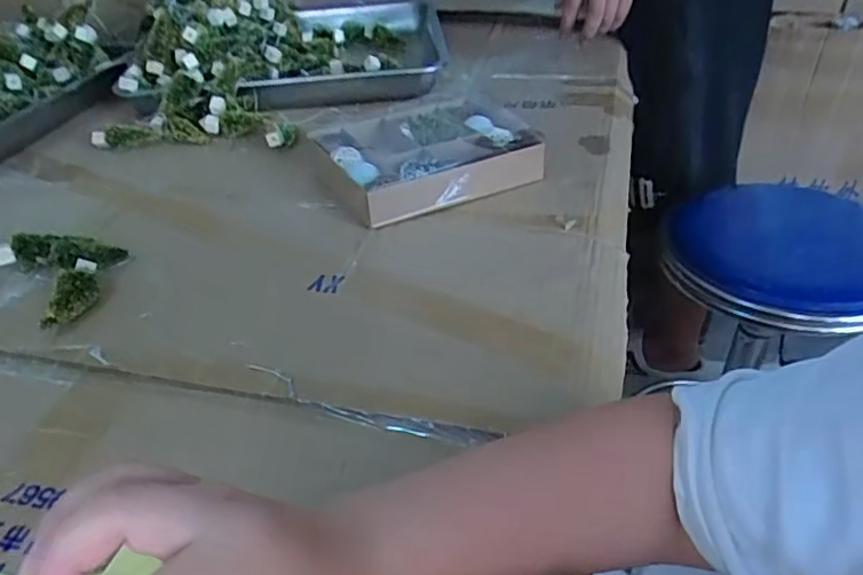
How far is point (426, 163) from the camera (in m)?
0.68
